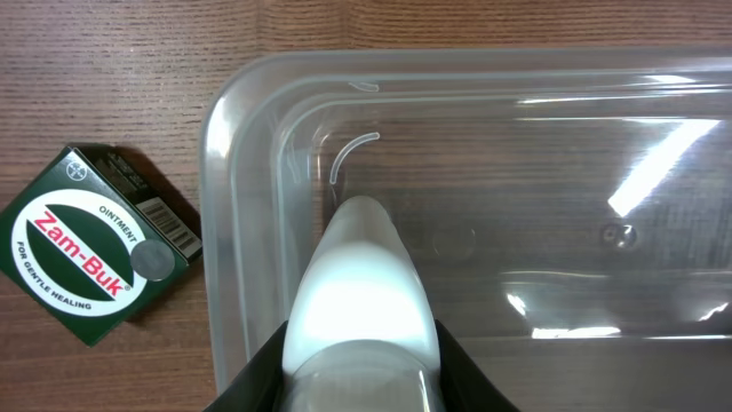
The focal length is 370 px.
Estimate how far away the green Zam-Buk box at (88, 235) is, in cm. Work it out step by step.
True size ≈ 6.6 cm
Edges: (33, 180), (152, 299)
Apparent size = sqrt((152 - 33)^2 + (299 - 180)^2) = 168 px
Distance from the camera = focal length * true size / apparent size = 370 * 6.6 / 168 = 14.5 cm
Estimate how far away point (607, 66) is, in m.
0.164
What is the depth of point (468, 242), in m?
0.180
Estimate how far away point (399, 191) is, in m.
0.175
